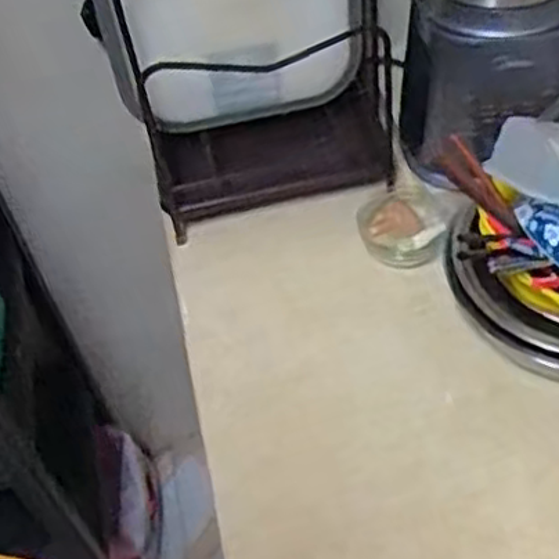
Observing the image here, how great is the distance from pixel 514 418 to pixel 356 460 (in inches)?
6.45

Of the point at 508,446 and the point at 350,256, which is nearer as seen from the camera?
the point at 508,446

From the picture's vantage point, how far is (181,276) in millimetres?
995

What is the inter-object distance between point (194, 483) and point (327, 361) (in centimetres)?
75.3

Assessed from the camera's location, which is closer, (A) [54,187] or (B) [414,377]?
(B) [414,377]

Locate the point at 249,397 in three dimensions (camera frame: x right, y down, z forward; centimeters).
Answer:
(-2.9, 12.0, 86.6)

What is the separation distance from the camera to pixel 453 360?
0.85 meters

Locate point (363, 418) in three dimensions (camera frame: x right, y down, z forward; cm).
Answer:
(8.1, 13.5, 81.8)

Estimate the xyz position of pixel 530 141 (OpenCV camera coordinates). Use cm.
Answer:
(22.7, -12.5, 75.1)

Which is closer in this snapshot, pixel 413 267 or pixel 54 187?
pixel 413 267

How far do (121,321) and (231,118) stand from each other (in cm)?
58.7

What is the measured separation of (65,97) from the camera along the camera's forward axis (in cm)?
123.6

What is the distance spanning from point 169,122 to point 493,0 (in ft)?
1.27

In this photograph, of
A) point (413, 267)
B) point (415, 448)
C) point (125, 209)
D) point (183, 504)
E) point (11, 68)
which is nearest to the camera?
point (415, 448)

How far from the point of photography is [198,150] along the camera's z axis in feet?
3.53

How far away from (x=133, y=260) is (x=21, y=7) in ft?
1.49

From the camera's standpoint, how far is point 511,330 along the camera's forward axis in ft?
2.59

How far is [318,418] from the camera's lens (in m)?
0.82

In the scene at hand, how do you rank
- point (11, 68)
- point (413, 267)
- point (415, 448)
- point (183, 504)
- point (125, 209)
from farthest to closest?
point (183, 504), point (125, 209), point (11, 68), point (413, 267), point (415, 448)

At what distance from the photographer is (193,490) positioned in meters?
1.54

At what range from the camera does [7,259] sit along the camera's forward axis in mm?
1285

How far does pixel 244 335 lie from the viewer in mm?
931

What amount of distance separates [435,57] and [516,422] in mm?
391
